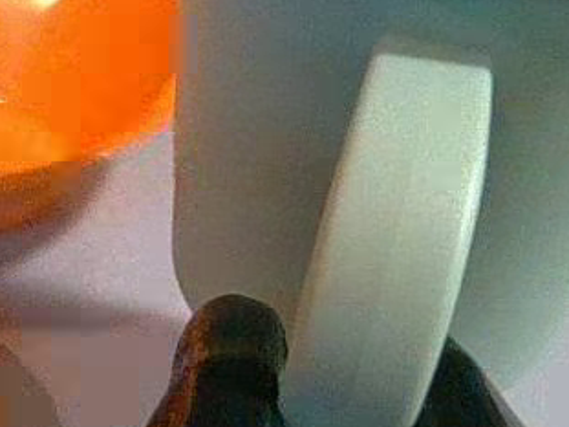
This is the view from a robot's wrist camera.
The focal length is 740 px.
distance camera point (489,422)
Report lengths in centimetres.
6.7
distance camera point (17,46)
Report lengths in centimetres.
28.9
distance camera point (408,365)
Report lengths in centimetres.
6.4
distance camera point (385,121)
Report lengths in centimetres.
7.0
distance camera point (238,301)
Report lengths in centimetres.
9.6
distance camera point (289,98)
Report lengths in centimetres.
9.3
